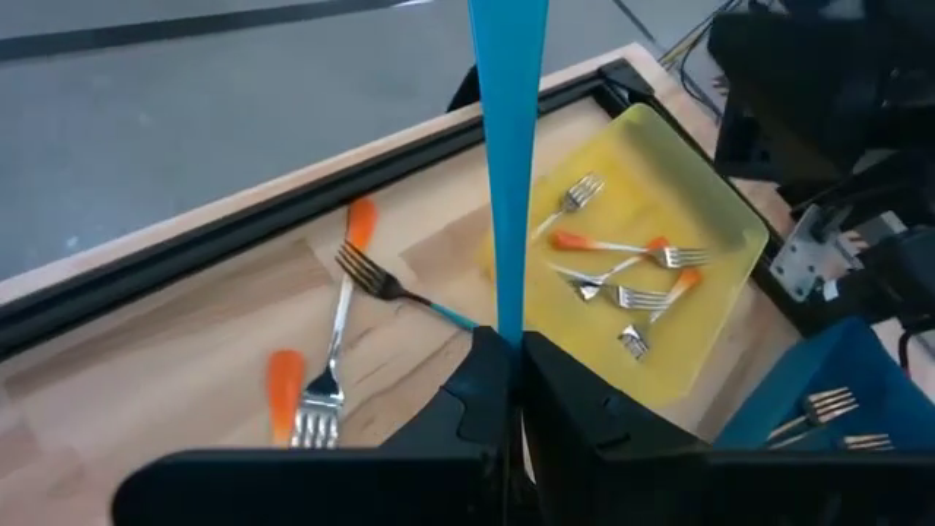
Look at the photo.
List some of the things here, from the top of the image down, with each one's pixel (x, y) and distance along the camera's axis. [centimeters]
1. yellow plastic tray: [656, 184], 51.4 cm
2. orange handled fork: [666, 256], 46.8 cm
3. orange handled fork: [634, 338], 39.3 cm
4. blue plastic bin: [849, 354], 46.7 cm
5. orange handled fork: [285, 368], 29.1 cm
6. orange handled fork: [317, 414], 28.6 cm

